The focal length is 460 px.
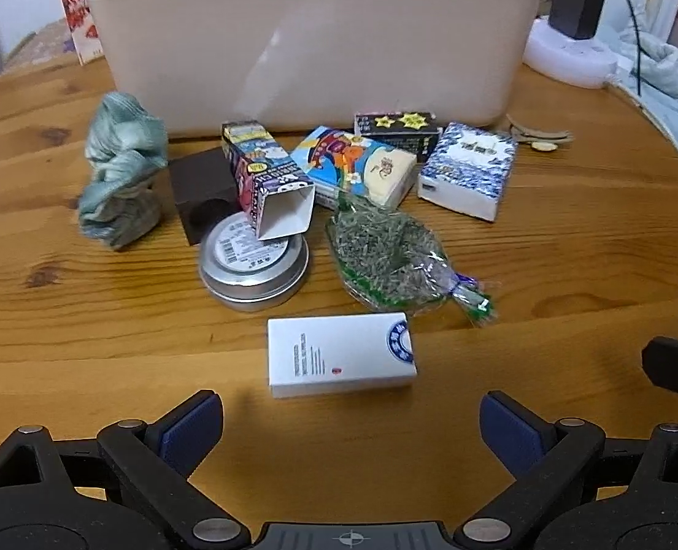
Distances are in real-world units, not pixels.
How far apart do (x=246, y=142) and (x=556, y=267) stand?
0.180 metres

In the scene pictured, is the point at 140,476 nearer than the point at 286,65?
Yes

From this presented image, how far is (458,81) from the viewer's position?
0.265 metres

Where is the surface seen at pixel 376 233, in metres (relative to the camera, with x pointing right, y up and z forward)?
(0.016, 0.018, 0.201)

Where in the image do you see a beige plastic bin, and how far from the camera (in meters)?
(316, 27), 0.227 meters

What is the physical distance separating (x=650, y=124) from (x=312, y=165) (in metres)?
0.336

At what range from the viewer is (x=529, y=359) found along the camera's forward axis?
7.61 inches

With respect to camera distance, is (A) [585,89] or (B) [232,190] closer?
(B) [232,190]

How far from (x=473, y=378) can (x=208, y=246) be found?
13.4 centimetres

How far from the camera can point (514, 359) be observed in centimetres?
19.3

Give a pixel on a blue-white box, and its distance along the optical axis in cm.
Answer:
(469, 170), 24.2 cm

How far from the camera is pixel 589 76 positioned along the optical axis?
1.186ft

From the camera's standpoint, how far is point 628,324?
0.204 meters

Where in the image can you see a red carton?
(81,2)

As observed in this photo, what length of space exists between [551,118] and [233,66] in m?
0.248

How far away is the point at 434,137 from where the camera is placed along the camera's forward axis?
0.267 m

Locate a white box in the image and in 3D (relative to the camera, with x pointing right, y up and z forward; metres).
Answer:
(342, 355), at (0.001, -0.032, 0.179)

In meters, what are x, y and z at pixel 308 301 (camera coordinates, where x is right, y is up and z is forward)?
(-0.014, -0.012, 0.213)

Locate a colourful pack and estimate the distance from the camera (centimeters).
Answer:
[359,165], 24.2 centimeters

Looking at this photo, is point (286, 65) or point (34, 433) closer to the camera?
point (34, 433)

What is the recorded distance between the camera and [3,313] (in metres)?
0.207

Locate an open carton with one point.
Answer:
(267, 180)

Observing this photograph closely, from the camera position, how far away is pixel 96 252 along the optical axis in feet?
0.767
